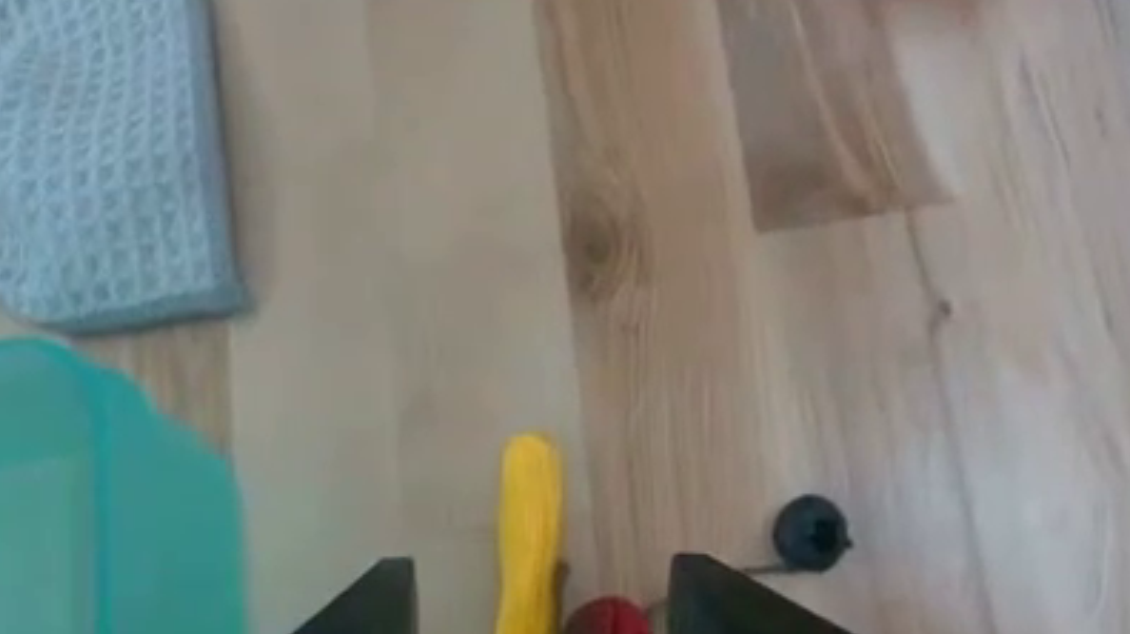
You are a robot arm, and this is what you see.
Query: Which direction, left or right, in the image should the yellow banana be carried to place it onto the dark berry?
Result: right
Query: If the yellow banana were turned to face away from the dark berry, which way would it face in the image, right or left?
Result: left
